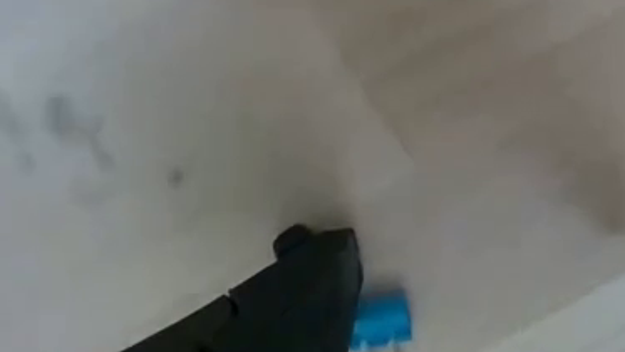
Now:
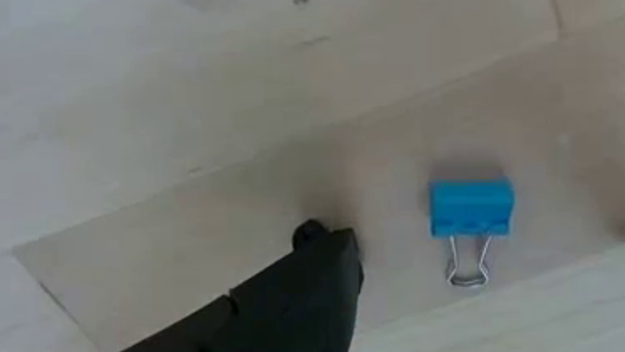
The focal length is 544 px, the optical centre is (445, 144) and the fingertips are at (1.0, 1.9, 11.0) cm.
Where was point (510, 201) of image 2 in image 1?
[407, 320]
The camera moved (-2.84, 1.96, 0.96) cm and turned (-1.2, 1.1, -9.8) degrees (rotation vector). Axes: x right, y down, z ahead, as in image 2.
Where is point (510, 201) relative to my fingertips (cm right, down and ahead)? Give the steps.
In image 1: (407, 320)
Lens distortion: small
With the camera's turn undone = (407, 320) rotated by (1.2, -1.1, 9.8) degrees = (368, 298)
Shift in x = 368 − 510 = -142 px
Pixels from centre = 368 − 445 = -77 px
Depth = (focal length × move right − pixels from centre × move ahead) ÷ shift = (544 × (-2.84) − (-77) × 0.96) ÷ (-142) = (-1544.96 − (-73.92)) ÷ (-142) = -1471.04 ÷ (-142) = 10.4 cm
Right of the camera = (x − centre x) × depth ÷ focal length = (510 − 445) × 10.4 ÷ 544 = 1.2 cm
Down from the camera = (y − centre y) × depth ÷ focal length = (201 − 144) × 10.4 ÷ 544 = 1.1 cm
From the fingertips = (right, down, depth) − fingertips = (1.2, 1.1, 10.4) − (1.0, 1.9, 11.0) = (0.2, -0.8, -0.6) cm
Between the fingers? yes
